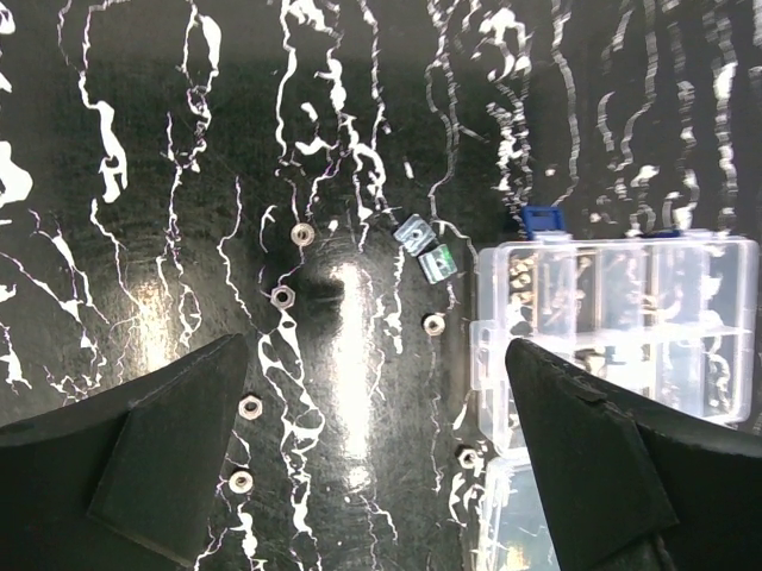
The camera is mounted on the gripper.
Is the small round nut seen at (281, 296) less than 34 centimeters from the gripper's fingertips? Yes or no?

yes

